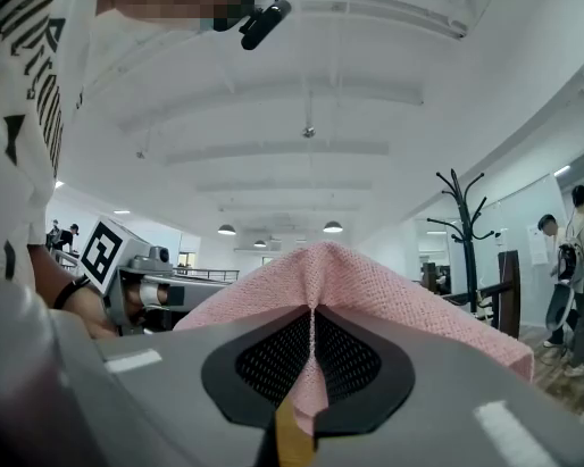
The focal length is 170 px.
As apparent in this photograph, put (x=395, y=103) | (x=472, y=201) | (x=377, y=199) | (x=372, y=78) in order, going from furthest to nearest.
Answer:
(x=377, y=199), (x=472, y=201), (x=395, y=103), (x=372, y=78)

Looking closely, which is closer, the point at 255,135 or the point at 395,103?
the point at 395,103

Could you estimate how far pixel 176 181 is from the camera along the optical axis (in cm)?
468.6

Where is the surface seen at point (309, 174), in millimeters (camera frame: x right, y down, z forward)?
(429, -1511, 4209)

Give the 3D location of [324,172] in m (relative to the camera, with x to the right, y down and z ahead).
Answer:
(0.789, -1.540, 4.071)

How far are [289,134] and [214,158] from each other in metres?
1.884

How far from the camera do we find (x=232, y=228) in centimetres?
496.2

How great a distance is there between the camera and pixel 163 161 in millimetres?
3910

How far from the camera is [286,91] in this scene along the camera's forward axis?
2.132 m

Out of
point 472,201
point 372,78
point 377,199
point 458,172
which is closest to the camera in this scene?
point 458,172

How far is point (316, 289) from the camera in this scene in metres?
0.112

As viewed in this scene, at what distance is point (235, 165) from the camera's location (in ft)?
13.324

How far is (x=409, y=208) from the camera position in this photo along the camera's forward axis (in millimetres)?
2511

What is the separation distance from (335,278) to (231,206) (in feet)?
20.749

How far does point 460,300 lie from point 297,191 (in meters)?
4.600

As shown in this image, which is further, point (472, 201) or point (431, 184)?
point (472, 201)

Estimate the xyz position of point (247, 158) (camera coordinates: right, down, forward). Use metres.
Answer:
(-1.083, -1.735, 3.805)

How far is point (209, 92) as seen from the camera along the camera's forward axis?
2.147 m

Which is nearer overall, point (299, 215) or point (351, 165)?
point (351, 165)

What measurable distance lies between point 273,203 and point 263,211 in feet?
1.640

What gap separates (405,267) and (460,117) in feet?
9.517

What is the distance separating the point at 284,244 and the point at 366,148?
503.1 centimetres

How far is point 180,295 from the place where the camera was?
16.0cm
